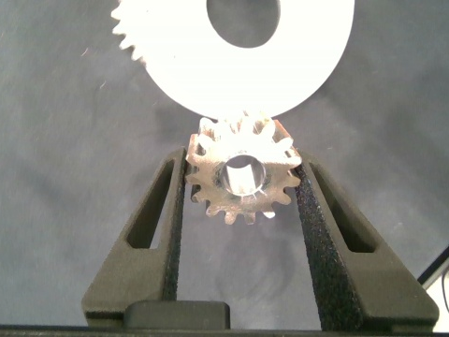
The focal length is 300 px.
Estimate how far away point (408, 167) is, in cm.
22.9
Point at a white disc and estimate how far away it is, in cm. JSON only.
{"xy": [224, 79], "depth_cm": 19.8}
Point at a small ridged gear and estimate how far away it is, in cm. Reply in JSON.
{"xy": [252, 136], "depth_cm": 10.2}
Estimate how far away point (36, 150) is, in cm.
20.3
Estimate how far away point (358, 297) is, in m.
0.066
